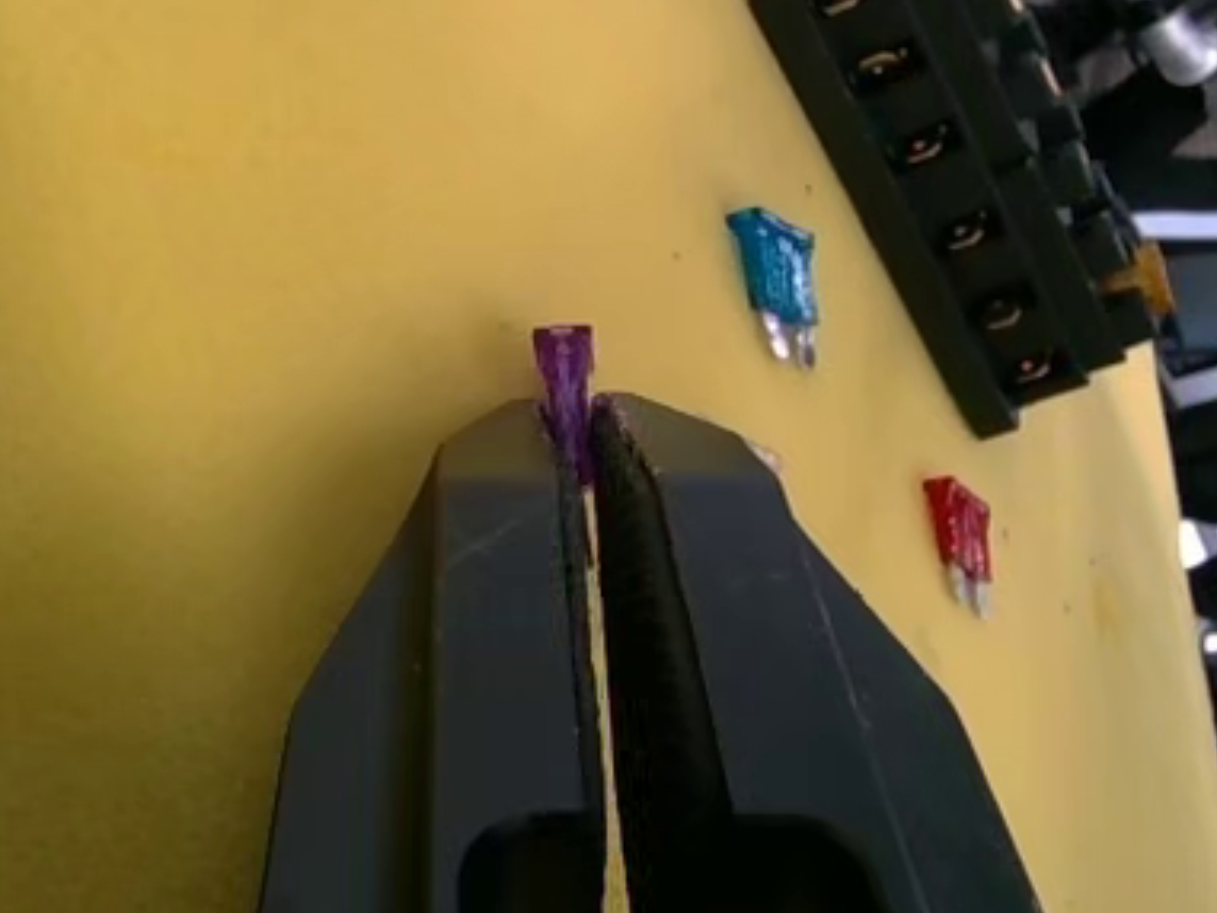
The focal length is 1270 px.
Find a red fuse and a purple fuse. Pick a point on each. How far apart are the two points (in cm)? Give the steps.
Red fuse: at (953, 509), depth ≈ 19.1 cm
Purple fuse: at (563, 349), depth ≈ 10.5 cm
Difference across the image ≈ 7.2 cm
Depth difference = 19.1 - 10.5 = 8.6 cm
Straight-line distance = √(difference across the image² + depth difference²) = √(7.2² + 8.6²) = 11.2 cm
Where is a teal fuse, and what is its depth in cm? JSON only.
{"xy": [777, 253], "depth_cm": 16.4}
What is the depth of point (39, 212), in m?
0.082
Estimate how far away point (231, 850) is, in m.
0.075
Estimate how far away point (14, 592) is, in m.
0.071
